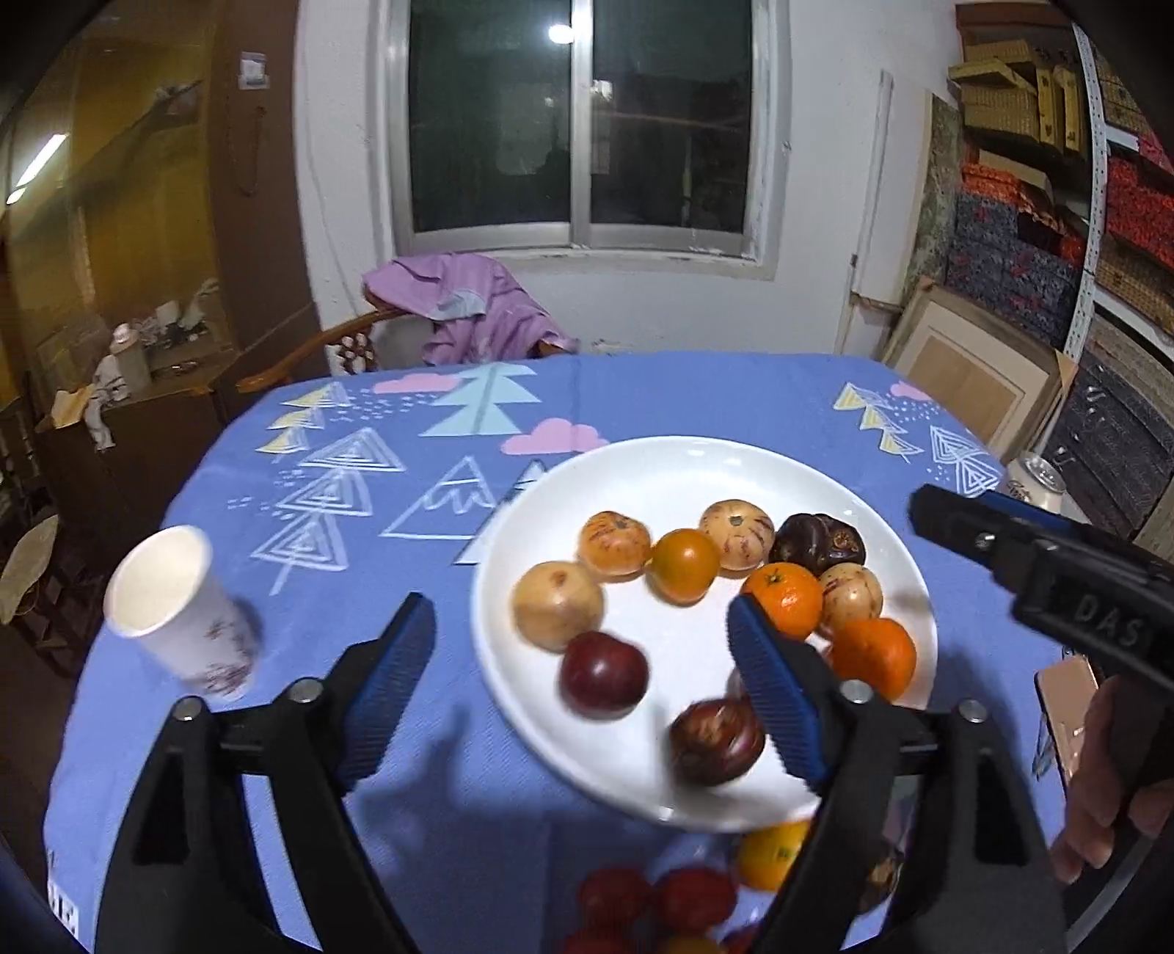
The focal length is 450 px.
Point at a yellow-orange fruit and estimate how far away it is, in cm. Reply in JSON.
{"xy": [684, 566], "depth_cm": 22.4}
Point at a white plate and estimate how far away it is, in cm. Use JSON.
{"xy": [558, 485], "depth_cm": 28.0}
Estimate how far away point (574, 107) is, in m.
0.93
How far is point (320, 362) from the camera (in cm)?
109.3
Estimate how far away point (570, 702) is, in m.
0.17
